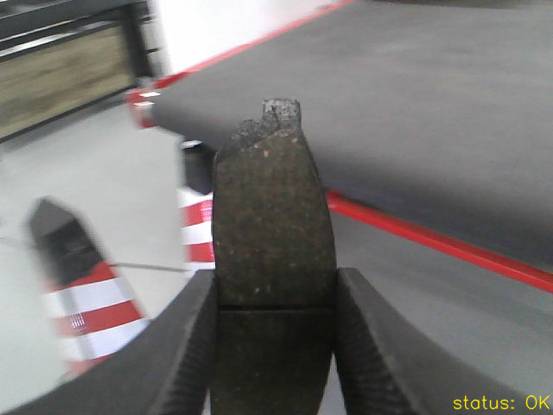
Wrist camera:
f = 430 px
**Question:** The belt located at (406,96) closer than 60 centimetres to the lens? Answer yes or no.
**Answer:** No

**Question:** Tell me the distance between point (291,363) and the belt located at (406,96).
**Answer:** About 80 centimetres

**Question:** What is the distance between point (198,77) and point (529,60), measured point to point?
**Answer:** About 75 centimetres

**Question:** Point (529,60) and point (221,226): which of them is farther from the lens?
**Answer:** Point (529,60)

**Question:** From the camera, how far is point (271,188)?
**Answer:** About 12 centimetres

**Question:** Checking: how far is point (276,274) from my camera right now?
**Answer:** About 12 centimetres

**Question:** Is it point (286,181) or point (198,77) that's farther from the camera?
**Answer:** Point (198,77)

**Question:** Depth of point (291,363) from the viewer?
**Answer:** About 12 centimetres

